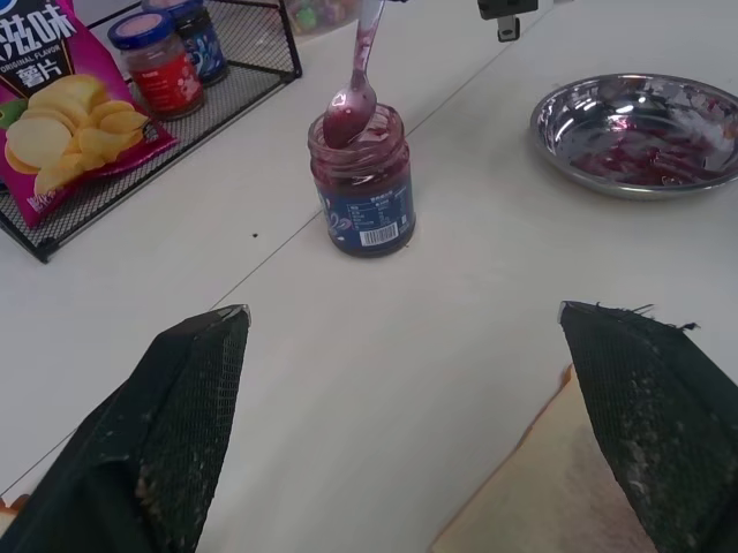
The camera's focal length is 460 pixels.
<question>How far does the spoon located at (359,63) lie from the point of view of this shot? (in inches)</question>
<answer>approx. 9.3 in</answer>
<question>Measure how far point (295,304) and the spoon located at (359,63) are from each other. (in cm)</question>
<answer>approx. 14.1 cm</answer>
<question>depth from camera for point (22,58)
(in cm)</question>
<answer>approx. 29.5 cm</answer>
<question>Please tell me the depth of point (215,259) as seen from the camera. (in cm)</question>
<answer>approx. 31.5 cm</answer>
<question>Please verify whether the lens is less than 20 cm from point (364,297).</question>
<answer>no</answer>
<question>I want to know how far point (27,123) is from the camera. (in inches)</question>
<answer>approx. 12.2 in</answer>
